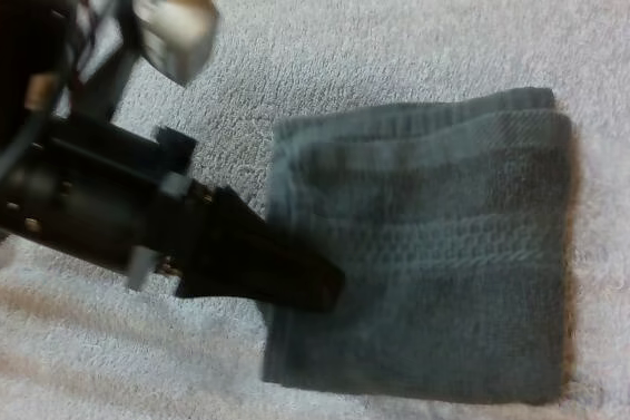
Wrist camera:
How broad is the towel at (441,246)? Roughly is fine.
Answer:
129 mm
